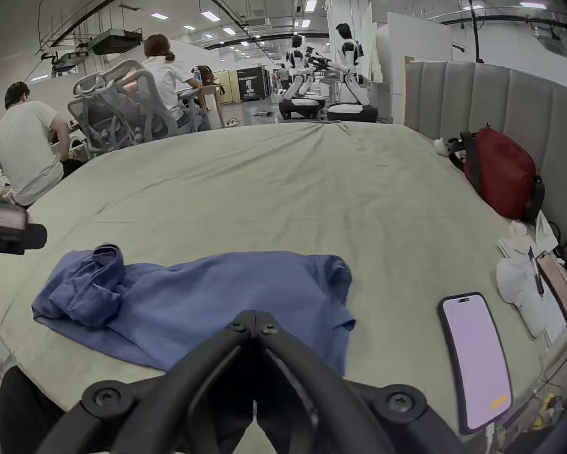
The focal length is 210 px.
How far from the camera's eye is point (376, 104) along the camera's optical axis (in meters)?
2.993

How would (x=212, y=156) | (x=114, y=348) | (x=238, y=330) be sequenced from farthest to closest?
1. (x=212, y=156)
2. (x=114, y=348)
3. (x=238, y=330)

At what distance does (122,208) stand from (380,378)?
56.6cm

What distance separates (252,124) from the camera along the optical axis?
3358 millimetres

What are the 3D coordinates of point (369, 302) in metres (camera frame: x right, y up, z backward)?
(0.098, -0.085, -0.218)

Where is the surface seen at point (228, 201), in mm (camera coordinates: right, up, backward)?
(-106, 49, -396)

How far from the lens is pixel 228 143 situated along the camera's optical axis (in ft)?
2.395

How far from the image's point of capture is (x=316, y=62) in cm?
239.9

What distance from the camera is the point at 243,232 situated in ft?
1.048

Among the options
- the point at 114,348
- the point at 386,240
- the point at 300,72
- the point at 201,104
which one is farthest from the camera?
the point at 300,72

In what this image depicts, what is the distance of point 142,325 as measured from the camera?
0.162 metres

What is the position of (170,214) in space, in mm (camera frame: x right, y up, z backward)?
(-219, 24, -371)

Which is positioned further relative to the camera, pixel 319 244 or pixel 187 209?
pixel 187 209

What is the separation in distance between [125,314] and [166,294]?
0.060 m

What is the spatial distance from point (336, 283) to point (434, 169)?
1.669ft

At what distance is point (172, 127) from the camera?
1.268m

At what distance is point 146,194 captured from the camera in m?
0.446

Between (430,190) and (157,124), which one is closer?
(430,190)

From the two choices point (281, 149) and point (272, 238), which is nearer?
point (272, 238)

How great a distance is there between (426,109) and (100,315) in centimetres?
115.4

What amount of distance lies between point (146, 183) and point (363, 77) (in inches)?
123.89

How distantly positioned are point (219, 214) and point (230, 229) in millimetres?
52

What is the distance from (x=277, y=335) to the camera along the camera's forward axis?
0.276 feet
